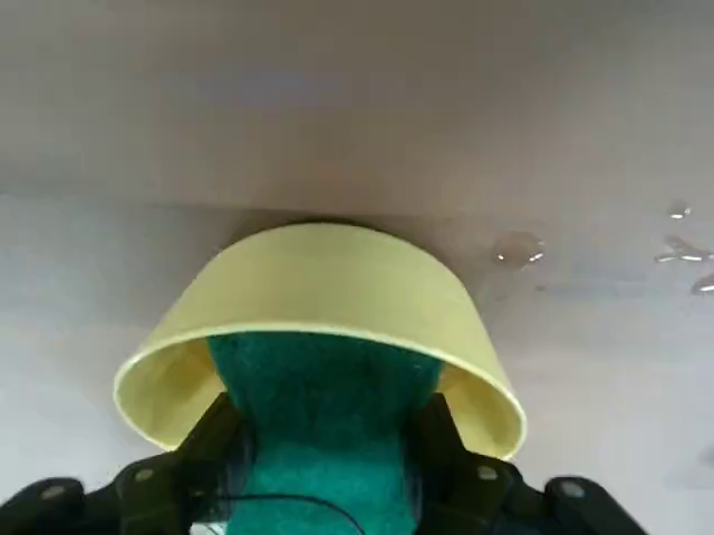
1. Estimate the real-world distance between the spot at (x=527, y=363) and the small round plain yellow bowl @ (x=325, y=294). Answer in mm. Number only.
121
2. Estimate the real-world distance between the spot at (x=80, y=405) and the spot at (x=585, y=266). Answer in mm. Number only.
251
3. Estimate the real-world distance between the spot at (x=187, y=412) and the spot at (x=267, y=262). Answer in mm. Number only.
74
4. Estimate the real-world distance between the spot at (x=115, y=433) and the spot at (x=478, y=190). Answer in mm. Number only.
260
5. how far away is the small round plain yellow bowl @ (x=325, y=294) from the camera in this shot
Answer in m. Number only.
0.092
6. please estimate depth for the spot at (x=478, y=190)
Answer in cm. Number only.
11.4
